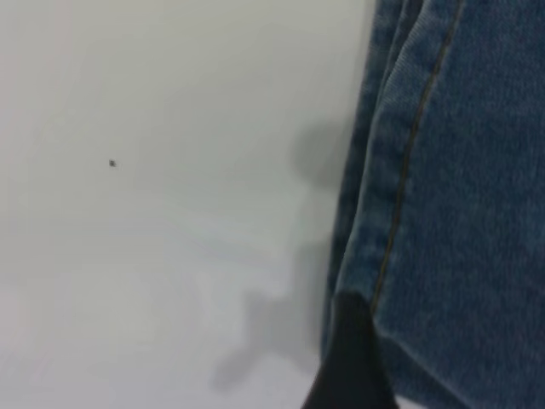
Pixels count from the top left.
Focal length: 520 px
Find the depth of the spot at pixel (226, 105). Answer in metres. Maybe 0.220 metres.
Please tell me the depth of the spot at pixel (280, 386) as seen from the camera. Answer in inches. About 8.1 inches.
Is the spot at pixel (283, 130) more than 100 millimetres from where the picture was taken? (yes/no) yes
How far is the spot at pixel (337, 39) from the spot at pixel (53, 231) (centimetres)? Around 15.2 centimetres, point to point.
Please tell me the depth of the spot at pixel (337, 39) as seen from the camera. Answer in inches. Depth: 8.3 inches.
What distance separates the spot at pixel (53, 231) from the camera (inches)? Approximately 9.5 inches.
